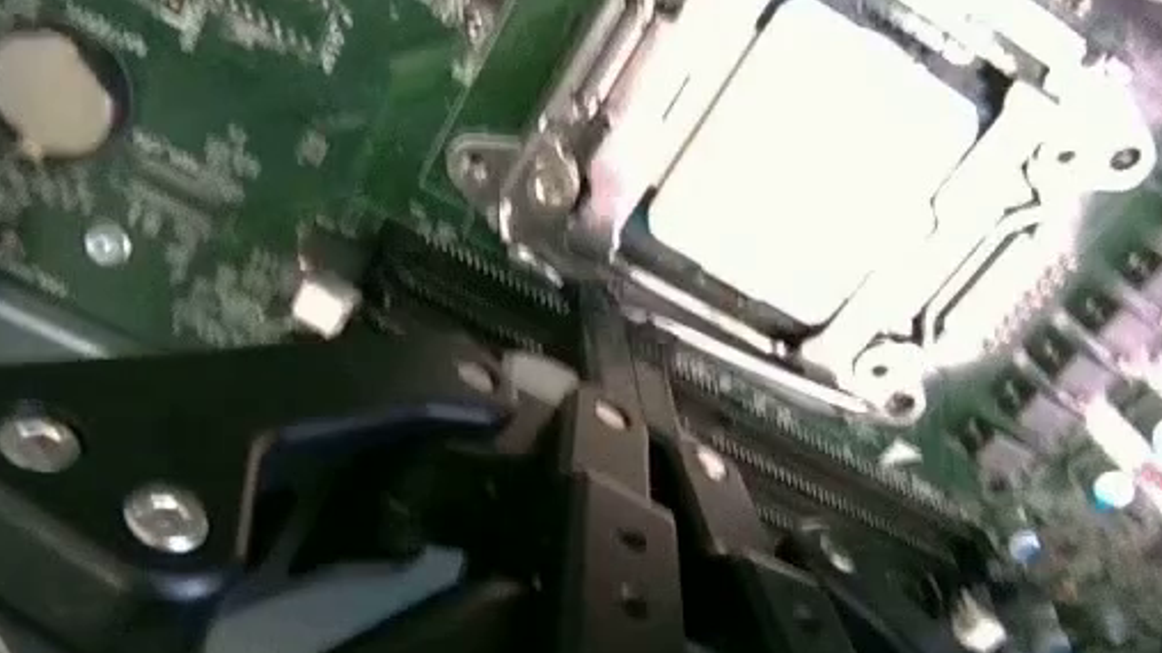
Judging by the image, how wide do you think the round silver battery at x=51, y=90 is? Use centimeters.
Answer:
2 centimeters wide.
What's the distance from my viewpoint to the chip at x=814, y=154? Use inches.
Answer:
Somewhere near 6 inches.
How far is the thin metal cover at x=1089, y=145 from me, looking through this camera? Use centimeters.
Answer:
It's 15 centimeters away.
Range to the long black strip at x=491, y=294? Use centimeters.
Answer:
It's roughly 17 centimeters from the lens.
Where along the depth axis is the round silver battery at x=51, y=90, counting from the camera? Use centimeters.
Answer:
15 centimeters, roughly.
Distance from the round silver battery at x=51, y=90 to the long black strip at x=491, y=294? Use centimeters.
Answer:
Somewhere around 8 centimeters.
